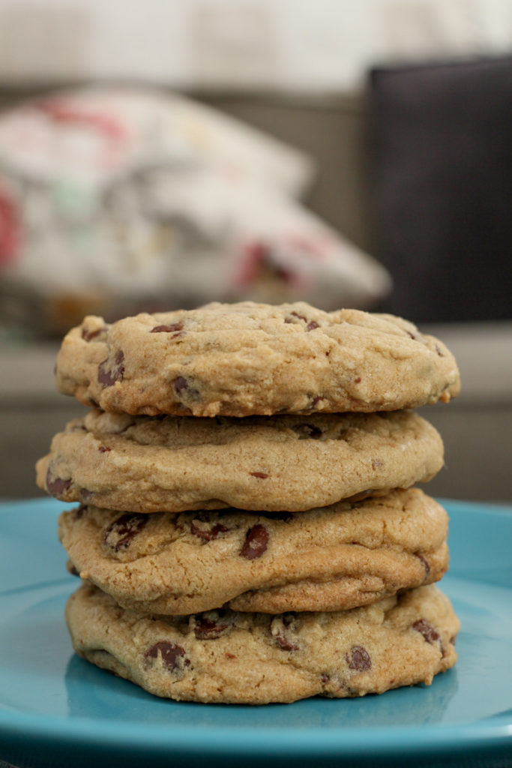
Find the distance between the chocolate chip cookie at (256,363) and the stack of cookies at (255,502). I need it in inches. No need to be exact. 1in
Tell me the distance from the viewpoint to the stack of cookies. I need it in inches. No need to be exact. 11in
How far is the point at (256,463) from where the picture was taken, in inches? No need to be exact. 11in
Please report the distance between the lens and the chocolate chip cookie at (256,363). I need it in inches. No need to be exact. 11in
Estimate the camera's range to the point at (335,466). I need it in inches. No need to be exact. 11in
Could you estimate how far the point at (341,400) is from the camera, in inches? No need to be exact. 11in
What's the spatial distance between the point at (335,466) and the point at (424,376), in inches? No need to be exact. 1in
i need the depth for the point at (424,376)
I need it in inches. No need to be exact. 11in
